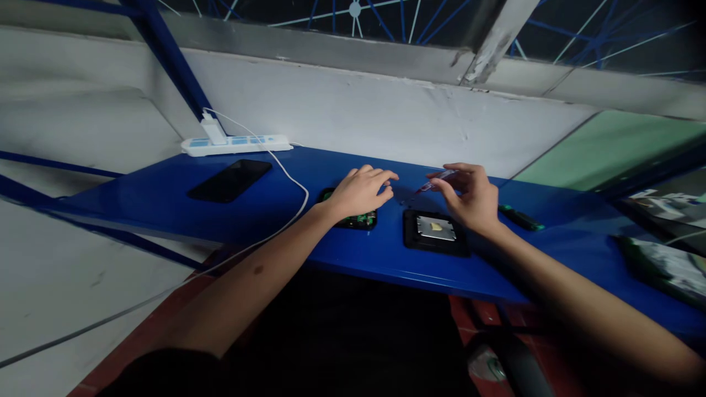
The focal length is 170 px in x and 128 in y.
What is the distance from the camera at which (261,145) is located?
44.6cm

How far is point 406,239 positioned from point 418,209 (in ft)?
0.309

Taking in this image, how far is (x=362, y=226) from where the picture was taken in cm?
29.0

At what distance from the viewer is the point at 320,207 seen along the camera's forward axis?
25.0 cm

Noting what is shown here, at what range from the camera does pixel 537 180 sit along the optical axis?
1.624 feet

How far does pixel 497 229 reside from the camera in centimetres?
23.9

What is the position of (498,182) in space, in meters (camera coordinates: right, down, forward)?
(0.429, -0.059, 0.538)

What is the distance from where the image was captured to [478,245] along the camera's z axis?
282 mm

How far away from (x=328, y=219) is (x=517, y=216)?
381 mm

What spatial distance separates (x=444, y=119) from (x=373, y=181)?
307mm

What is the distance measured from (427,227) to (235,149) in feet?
1.643

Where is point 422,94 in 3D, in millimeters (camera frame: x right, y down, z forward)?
(132, -286, 367)

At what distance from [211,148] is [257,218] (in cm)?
29.9

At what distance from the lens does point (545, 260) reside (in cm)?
21.9

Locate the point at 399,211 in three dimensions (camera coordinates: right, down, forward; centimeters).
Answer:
(7.6, 3.8, 34.0)

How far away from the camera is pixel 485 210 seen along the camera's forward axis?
9.40 inches

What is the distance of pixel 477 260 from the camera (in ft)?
0.870
